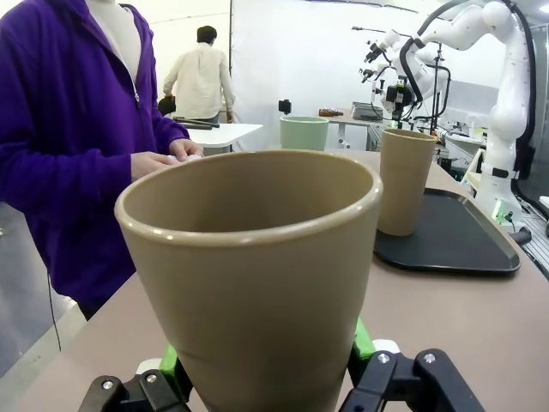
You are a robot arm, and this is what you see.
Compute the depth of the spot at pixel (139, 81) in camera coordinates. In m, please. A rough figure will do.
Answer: 0.55 metres
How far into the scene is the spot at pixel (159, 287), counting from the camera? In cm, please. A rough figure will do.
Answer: 7 centimetres
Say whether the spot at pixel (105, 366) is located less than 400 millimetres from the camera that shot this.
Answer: Yes
